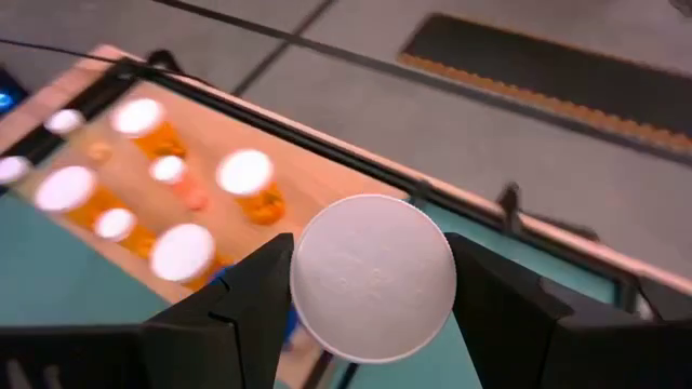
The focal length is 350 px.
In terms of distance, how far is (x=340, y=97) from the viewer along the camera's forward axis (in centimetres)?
174.6

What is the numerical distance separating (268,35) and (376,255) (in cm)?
228.4

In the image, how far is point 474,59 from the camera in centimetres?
178.4

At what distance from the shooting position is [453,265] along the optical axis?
0.096 metres

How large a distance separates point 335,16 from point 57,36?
1.910 metres

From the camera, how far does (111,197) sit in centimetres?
33.8

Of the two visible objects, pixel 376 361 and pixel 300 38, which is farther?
pixel 300 38

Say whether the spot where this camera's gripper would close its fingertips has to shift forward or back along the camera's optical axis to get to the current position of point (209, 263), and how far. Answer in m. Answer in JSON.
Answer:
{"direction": "forward", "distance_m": 0.149}

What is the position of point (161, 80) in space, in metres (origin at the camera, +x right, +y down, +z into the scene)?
(-0.352, -0.220, 0.673)

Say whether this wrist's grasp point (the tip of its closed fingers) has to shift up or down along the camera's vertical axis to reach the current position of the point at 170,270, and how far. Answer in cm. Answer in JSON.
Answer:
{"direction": "down", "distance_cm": 3.7}

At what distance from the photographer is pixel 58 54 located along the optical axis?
88.34 inches

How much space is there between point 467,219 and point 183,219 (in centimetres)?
34.7

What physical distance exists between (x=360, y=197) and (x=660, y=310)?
46.3 cm

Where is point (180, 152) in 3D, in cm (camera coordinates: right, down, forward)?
(-17.9, -4.5, 38.2)

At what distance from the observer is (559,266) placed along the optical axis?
1.409ft

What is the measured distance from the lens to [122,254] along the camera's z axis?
1.103 ft

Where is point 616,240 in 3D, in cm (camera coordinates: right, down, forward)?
(99.6, 16.8, 127.0)

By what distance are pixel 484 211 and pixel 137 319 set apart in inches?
18.66

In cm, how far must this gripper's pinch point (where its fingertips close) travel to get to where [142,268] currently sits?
30.1

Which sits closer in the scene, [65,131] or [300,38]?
[65,131]

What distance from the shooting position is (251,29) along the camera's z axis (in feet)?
7.084

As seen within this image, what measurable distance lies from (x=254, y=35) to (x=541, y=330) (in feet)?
7.760

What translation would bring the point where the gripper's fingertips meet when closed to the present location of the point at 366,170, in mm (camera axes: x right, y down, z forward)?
(22, -55, 414)

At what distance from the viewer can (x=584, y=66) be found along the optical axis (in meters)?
1.686

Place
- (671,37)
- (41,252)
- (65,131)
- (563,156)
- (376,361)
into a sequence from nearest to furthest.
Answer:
1. (376,361)
2. (65,131)
3. (41,252)
4. (563,156)
5. (671,37)

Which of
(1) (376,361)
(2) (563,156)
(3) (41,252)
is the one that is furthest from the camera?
(2) (563,156)
